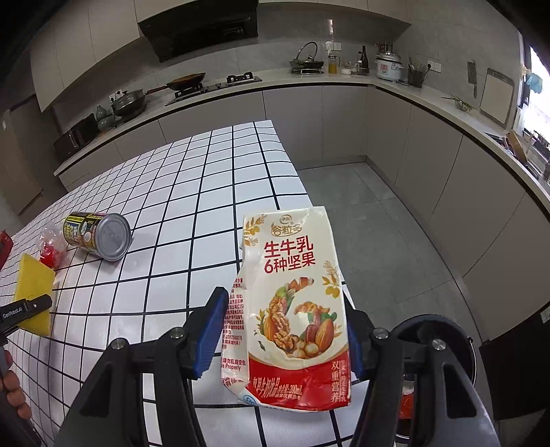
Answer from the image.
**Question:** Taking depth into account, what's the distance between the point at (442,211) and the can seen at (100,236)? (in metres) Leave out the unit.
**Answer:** 1.441

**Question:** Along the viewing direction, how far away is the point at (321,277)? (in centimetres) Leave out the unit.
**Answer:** 9.4

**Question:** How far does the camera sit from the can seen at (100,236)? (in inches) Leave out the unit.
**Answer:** 6.4

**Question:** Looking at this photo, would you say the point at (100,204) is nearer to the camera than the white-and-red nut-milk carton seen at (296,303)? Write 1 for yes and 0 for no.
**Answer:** 0

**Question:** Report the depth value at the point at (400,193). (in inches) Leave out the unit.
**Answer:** 54.4

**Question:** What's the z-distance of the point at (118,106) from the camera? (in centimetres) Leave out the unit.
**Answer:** 114.4

